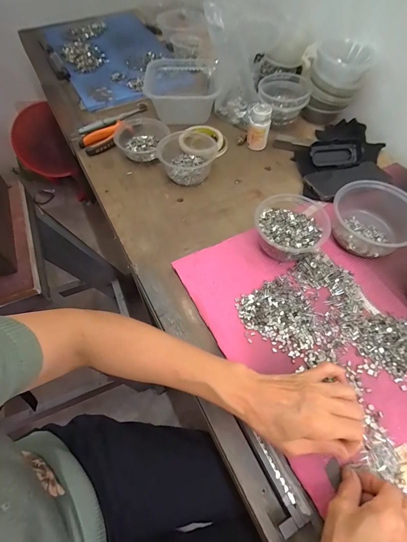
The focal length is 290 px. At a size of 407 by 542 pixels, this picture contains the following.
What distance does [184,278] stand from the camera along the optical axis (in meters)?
0.474

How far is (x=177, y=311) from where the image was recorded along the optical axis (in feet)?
1.495

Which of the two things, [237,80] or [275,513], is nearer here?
[275,513]

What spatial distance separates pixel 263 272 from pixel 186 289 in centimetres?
12.8

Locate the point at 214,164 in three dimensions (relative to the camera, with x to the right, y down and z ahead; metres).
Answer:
(0.022, -0.219, 0.607)

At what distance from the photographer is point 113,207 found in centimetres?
55.6

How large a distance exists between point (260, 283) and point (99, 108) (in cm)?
60.7

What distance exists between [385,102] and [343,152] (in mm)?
132

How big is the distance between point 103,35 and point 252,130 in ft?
2.214

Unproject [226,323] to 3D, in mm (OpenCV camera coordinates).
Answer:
(34, 77, 434)

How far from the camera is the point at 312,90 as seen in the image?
62.1cm

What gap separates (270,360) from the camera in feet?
1.331

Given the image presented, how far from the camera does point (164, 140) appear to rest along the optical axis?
579 mm

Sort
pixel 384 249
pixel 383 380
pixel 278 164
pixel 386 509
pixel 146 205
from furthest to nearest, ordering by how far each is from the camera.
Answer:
1. pixel 278 164
2. pixel 146 205
3. pixel 384 249
4. pixel 383 380
5. pixel 386 509

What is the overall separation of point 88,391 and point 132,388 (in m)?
0.171

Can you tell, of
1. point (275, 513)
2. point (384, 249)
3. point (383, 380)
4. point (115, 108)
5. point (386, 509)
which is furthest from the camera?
point (115, 108)

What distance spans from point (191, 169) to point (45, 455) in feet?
1.751

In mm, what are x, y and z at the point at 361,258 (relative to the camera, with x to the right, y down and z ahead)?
(266, -21, 494)

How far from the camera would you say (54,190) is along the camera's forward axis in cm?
157.6

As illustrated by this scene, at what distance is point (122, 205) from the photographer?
562 millimetres

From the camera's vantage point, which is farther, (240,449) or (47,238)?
(47,238)

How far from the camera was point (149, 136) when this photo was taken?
64.8cm

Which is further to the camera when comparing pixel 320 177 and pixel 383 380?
pixel 320 177
